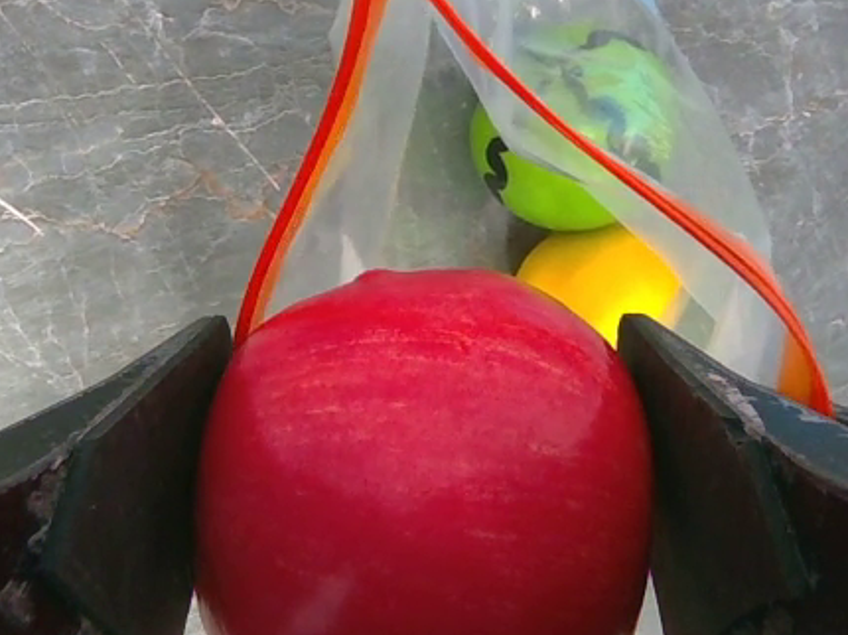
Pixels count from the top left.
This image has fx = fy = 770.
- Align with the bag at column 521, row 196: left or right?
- Right
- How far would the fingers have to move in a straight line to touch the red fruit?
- 5.1 cm
